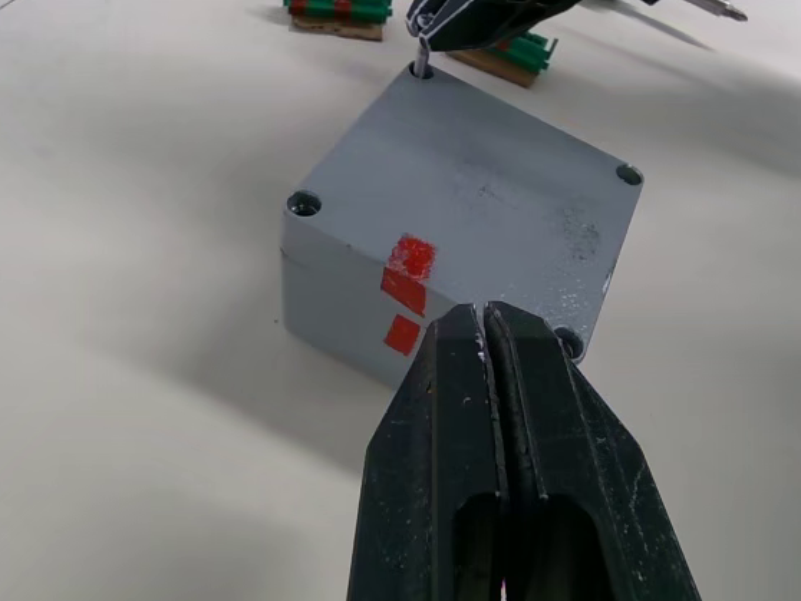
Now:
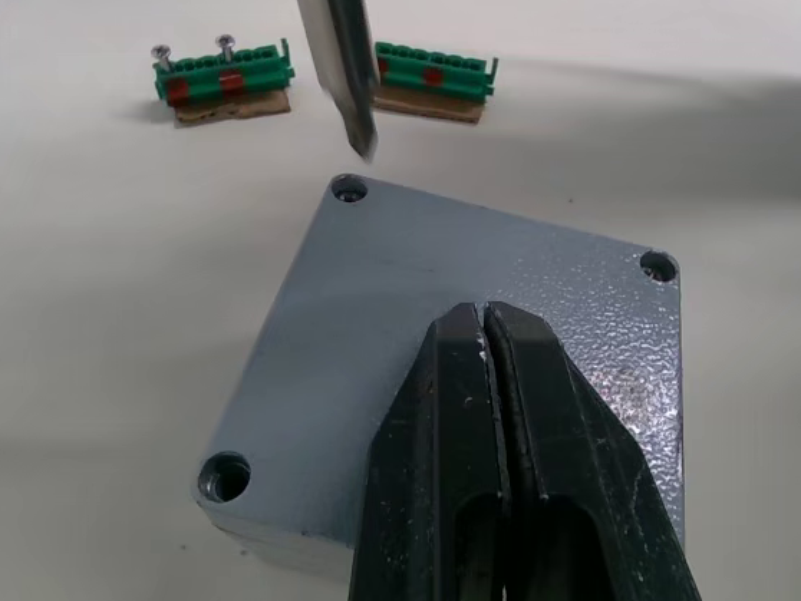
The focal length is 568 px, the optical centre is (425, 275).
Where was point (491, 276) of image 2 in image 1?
[506, 165]
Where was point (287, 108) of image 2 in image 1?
[379, 38]
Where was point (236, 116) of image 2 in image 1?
[338, 34]
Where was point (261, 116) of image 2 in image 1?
[358, 39]
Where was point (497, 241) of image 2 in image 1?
[516, 146]
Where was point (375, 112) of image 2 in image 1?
[448, 59]
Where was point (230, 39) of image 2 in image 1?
out of view
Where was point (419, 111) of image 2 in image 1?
[484, 67]
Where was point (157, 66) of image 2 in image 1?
out of view
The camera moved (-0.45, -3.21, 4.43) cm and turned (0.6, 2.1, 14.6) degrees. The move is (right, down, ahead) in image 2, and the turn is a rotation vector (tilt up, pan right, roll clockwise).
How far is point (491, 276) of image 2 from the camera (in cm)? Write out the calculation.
Match in image 1: (506, 165)
Lens distortion: small
Corrected for the turn = (506, 165) rotated by (-0.6, -2.1, -14.6) degrees = (456, 157)
Parallax in y = 157 − 276 = -119 px
Pixels from centre = 157 − 275 = -118 px
Depth = (focal length × move down − pixels from centre × move ahead) ÷ parallax = (568 × (-3.21) − (-118) × 4.43) ÷ (-119) = (-1823.28 − (-522.74)) ÷ (-119) = -1300.54 ÷ (-119) = 10.9 cm
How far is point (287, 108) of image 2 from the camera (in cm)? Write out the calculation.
Match in image 1: (379, 38)
Lens distortion: small
Corrected for the turn = (379, 38) rotated by (-0.6, -2.1, -14.6) degrees = (301, 65)
Parallax in y = 65 − 108 = -43 px
Pixels from centre = 65 − 275 = -210 px
Depth = (focal length × move down − pixels from centre × move ahead) ÷ parallax = (568 × (-3.21) − (-210) × 4.43) ÷ (-43) = (-1823.28 − (-930.3)) ÷ (-43) = -892.98 ÷ (-43) = 20.8 cm
